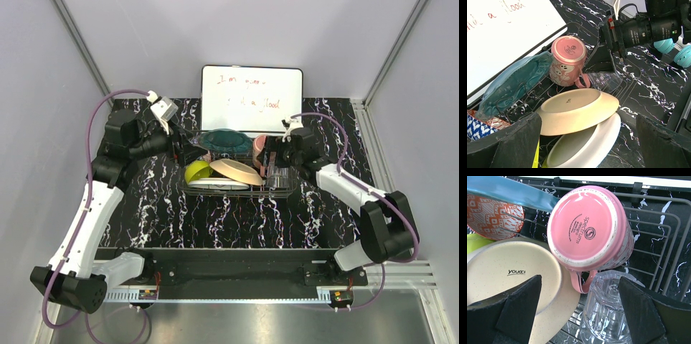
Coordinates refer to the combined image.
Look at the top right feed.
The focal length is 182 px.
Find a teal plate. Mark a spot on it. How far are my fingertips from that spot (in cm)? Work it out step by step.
Where the fingertips would meet: pixel (589, 118), depth ≈ 14.9 cm
Teal plate: pixel (516, 81), depth ≈ 40.0 cm
Ahead = object depth - fingertip depth = 40.0 - 14.9 = 25.1 cm
Right of the fingertips ≈ -16.4 cm
Down from the fingertips ≈ -4.8 cm
Total distance = √(ahead² + right² + down²) = √(25.1² + (-16.4)² + (-4.8)²) = 30.4 cm
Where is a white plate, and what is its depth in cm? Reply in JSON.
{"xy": [581, 153], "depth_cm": 29.2}
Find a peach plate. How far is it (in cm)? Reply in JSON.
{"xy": [577, 109], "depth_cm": 33.7}
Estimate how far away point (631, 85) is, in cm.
60.0
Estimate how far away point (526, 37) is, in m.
0.52
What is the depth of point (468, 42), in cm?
42.9
